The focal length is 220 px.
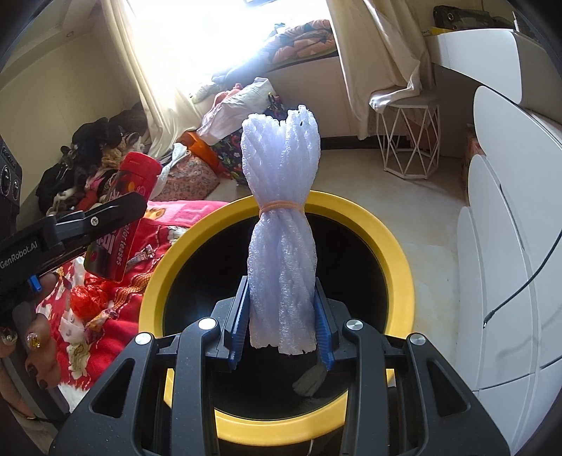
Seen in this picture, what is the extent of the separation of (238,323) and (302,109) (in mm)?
129

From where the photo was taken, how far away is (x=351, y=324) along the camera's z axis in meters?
0.076

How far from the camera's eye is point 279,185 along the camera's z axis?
120mm

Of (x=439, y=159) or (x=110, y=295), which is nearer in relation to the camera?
(x=110, y=295)

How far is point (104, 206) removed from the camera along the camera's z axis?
96 millimetres

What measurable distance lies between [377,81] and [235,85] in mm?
827

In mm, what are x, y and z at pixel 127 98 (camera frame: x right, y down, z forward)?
(-1668, -1440, 1575)

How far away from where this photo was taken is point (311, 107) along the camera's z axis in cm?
121.2

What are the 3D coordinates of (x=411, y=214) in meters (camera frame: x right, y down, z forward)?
(0.576, -0.067, 0.816)

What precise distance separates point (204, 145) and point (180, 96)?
0.499m

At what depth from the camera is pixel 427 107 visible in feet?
2.143

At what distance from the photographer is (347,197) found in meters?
1.033

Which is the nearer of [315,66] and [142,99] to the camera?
[315,66]

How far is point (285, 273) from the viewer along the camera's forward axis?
0.102m

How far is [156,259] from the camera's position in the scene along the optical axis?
0.306 meters

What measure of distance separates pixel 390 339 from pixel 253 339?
6.3 cm

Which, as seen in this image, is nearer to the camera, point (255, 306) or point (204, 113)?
point (255, 306)

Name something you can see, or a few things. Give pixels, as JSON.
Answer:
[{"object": "window", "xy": [224, 31]}]
